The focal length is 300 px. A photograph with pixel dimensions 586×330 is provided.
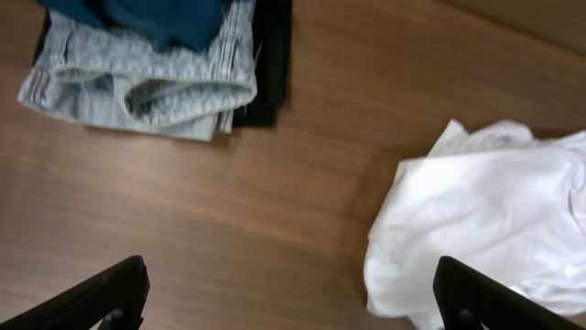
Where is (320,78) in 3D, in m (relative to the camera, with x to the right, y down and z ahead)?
(0.035, -0.114, 0.389)

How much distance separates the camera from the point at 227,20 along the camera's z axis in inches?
12.09

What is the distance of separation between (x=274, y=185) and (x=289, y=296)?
0.14 meters

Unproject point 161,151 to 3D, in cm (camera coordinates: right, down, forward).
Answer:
(-15.8, -1.7, 35.4)

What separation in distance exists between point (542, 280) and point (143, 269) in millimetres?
473

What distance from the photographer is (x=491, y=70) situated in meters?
0.42

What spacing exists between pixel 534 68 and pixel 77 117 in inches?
23.62

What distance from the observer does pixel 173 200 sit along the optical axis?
0.35m

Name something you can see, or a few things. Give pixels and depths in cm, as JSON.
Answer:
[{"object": "dark-blue garment", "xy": [157, 14], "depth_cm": 26.8}]

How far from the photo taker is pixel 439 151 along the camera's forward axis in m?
0.40

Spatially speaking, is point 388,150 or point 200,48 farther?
point 388,150

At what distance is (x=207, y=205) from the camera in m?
0.36

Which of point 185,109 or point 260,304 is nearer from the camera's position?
point 185,109

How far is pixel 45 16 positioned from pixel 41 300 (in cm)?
31.1

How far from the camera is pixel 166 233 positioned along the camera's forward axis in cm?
34.7

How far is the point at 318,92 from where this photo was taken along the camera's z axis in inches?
15.26

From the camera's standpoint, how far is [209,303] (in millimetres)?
346
